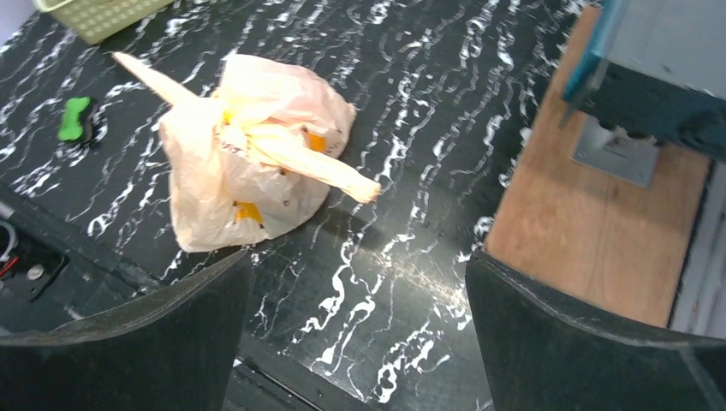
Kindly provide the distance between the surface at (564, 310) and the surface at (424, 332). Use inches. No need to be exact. Just about 15 in.
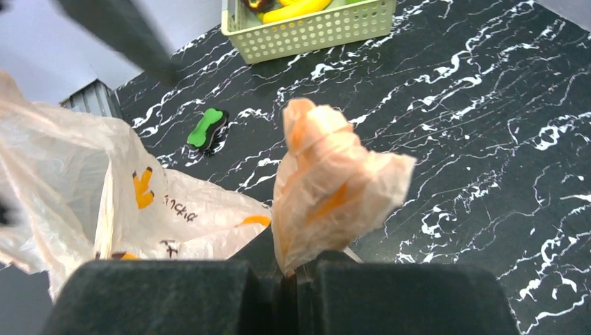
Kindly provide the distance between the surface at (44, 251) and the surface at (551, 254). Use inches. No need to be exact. Just about 19 in.
